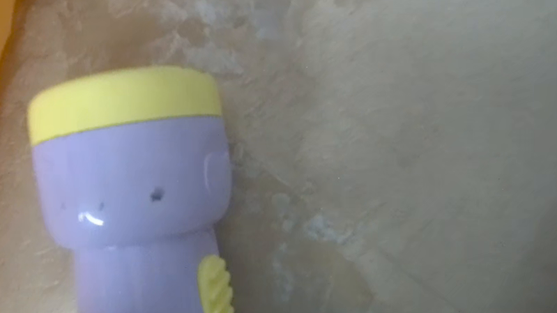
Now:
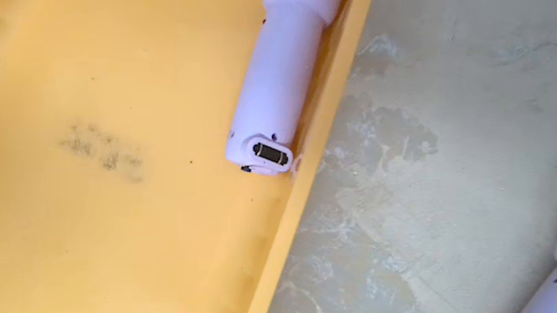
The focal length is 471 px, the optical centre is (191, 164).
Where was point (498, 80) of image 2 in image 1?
out of view
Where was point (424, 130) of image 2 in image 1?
out of view
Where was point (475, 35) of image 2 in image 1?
out of view
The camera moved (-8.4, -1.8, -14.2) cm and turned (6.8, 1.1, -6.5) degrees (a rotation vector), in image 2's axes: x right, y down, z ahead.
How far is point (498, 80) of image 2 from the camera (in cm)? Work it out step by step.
Match in image 1: out of view, so can't triangulate
Depth ≈ 27.2 cm
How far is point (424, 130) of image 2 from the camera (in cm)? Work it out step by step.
Match in image 1: out of view, so can't triangulate
Depth ≈ 27.5 cm
